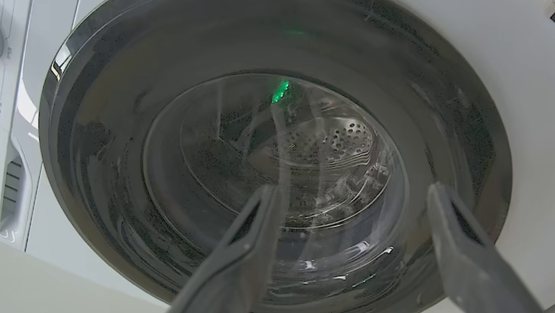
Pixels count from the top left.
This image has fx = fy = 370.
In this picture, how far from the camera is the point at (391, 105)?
33.4 centimetres
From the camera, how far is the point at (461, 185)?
35.9 centimetres
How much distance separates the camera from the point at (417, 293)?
45.8 centimetres
